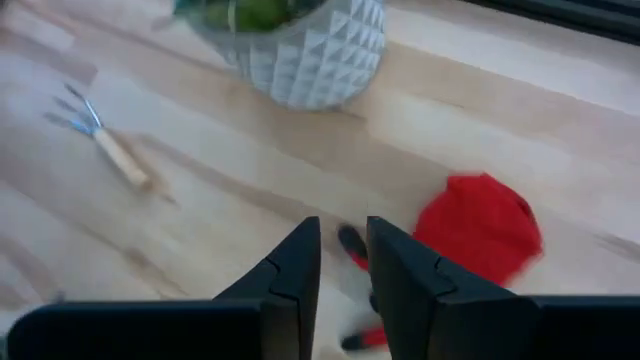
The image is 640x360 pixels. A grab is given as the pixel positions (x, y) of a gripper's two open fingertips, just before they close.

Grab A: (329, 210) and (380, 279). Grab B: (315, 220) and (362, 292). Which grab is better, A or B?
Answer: A

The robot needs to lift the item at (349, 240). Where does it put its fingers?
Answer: [[337, 256], [371, 228]]

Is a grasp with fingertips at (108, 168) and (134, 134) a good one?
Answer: Yes

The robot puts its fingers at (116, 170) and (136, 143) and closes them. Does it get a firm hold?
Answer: Yes

